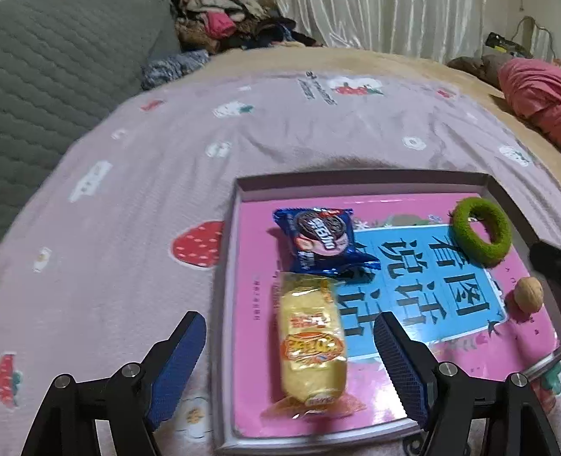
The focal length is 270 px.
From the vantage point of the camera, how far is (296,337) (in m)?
0.147

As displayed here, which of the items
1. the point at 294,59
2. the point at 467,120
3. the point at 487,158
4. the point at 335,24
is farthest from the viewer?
the point at 335,24

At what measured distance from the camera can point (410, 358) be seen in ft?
0.235

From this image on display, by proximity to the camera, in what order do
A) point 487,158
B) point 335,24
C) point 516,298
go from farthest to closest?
point 335,24 → point 487,158 → point 516,298

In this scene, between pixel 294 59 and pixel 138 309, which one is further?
pixel 294 59

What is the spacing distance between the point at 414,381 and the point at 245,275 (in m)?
0.161

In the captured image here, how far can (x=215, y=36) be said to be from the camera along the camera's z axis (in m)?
1.168

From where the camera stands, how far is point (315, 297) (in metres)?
0.166

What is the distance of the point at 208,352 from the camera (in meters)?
0.165

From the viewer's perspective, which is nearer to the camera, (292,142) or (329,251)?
(329,251)

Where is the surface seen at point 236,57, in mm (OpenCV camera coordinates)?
(-209, -793, 1040)

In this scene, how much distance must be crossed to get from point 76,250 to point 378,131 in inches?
16.78

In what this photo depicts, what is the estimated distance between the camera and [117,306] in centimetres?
18.8

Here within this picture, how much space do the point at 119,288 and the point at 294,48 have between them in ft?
4.400

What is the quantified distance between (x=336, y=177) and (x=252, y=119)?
0.703ft

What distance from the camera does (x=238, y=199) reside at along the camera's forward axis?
25.3 centimetres

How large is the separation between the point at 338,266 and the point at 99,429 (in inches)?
8.70

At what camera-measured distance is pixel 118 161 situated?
0.353 metres

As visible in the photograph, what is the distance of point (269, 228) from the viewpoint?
0.243 metres

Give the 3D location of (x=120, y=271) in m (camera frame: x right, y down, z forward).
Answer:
(-0.150, 0.038, 0.214)

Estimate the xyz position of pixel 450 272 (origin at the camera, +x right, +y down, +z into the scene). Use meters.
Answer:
(0.149, 0.037, 0.197)

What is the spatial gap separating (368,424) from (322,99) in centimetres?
50.0

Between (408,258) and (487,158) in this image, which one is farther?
(487,158)
